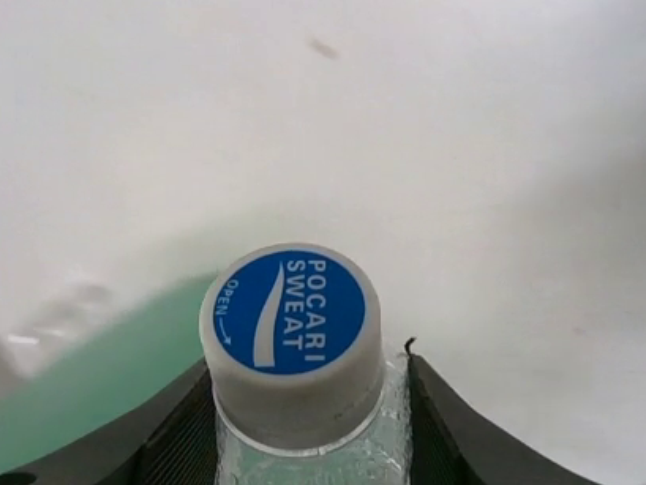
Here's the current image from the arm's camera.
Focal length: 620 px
> How much distance separates the camera from pixel (67,312)?
62.5 cm
> What's the range from the camera to pixel (59,144)?
46.9 cm
> For this image, determine the depth of pixel (547,285).
28.4 cm
> what is distance of pixel (643,360) to the camera
27.3 cm
> how far away is pixel (108,228) from the camera in this shot
49.2 cm
> I'd like the distance from the camera to pixel (158,171).
41.5 cm
> What distance separates pixel (487,285) from the camera?
30.4 cm
> Kindly provide the distance between pixel (108,228) and pixel (59,144).
7.1 cm
